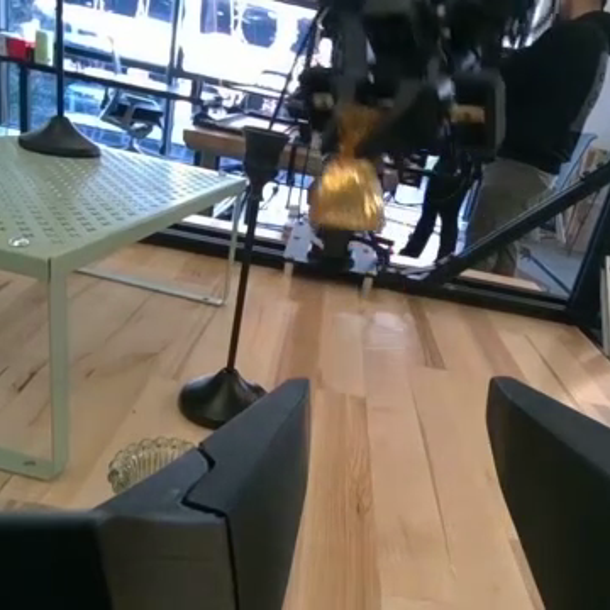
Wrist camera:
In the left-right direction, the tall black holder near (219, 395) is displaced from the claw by 115 mm left.
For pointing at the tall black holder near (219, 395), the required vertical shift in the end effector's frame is down.
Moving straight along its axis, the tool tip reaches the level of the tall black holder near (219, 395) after 282 mm.
